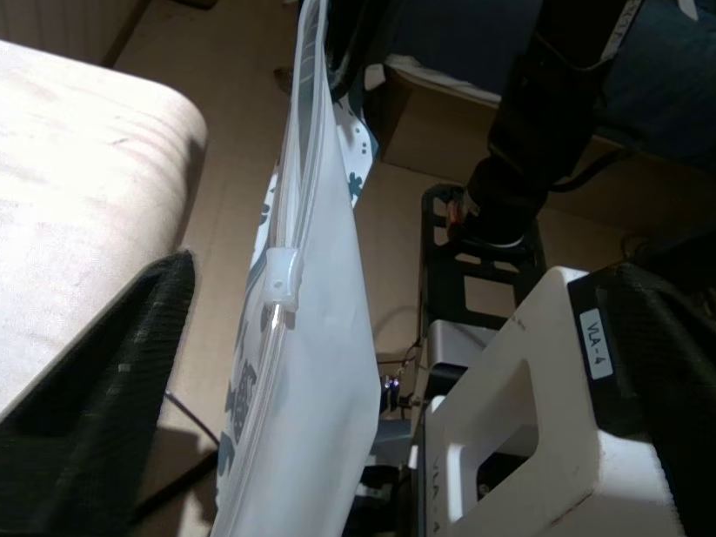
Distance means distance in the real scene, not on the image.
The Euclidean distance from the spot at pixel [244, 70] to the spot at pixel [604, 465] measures 165.2 centimetres.
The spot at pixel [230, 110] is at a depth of 156.2 centimetres.
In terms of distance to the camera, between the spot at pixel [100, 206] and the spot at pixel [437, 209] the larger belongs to the spot at pixel [437, 209].
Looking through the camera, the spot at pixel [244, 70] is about 169.4 centimetres away.
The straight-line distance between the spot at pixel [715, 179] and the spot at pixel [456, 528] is 155.6 centimetres.
